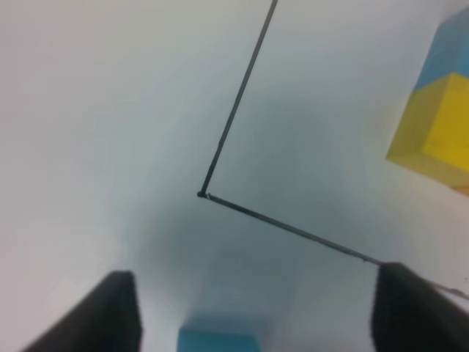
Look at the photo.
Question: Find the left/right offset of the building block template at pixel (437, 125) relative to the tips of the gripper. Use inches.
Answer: Right 3.6 inches.

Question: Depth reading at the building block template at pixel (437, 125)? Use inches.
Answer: About 8.0 inches.

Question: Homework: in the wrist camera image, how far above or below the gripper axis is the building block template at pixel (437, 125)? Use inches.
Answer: Up 0.7 inches.

